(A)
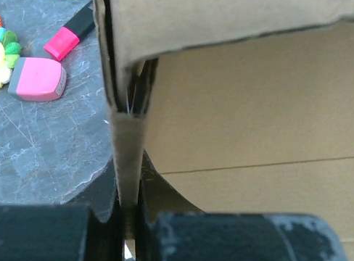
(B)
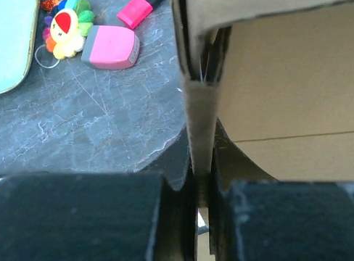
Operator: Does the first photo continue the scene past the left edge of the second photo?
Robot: no
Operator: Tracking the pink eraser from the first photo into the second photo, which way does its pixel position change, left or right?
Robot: right
